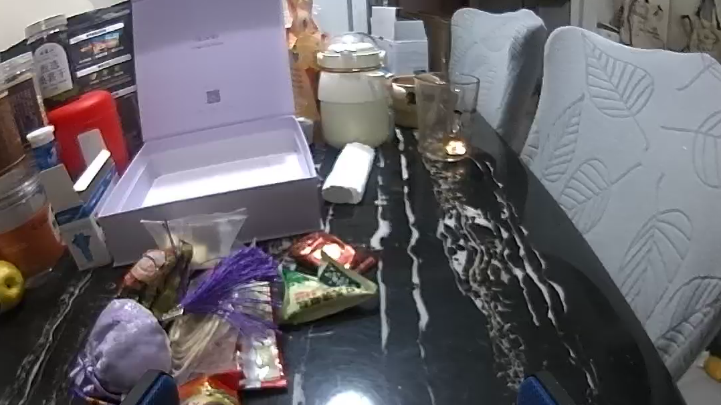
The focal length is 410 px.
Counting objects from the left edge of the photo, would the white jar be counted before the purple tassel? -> no
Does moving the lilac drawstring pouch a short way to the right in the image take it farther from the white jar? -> no
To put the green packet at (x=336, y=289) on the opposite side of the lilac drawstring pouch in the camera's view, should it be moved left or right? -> left
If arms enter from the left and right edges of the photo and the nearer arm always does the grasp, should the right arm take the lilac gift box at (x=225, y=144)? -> no
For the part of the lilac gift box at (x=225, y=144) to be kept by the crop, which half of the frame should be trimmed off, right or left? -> right
